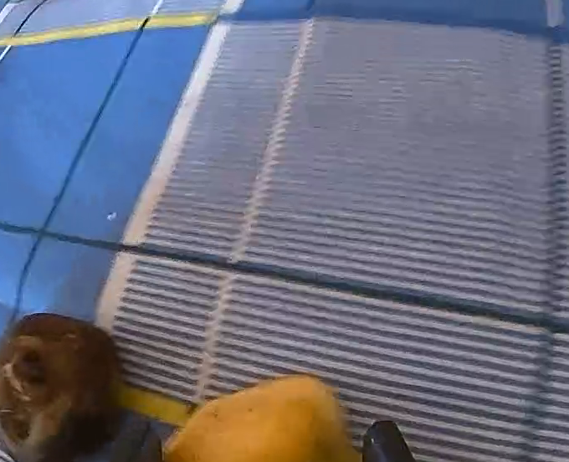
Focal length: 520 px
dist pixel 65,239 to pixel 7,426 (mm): 72
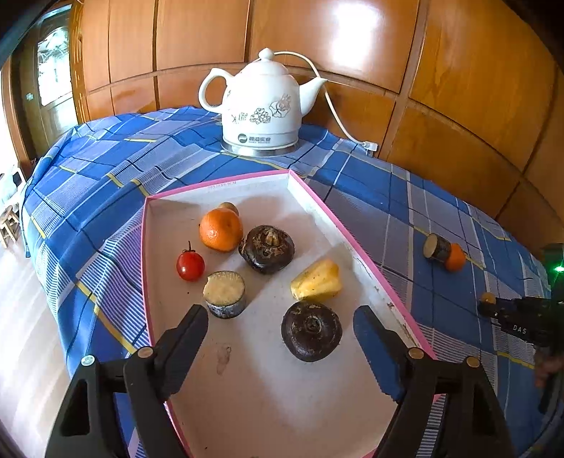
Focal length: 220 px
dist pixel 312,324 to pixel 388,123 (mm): 467
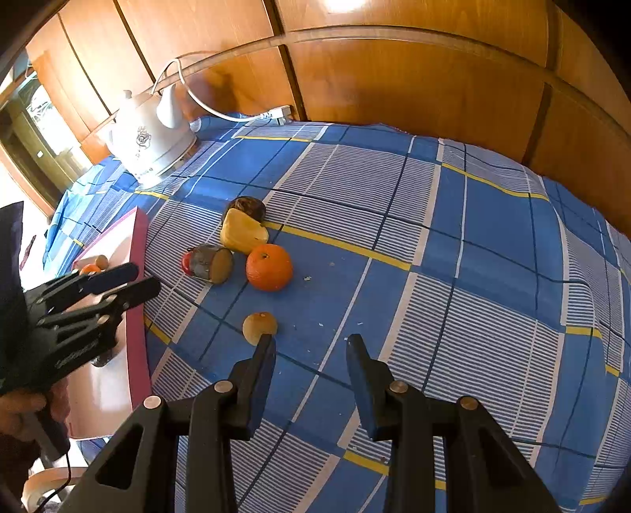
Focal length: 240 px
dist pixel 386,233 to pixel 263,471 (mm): 225
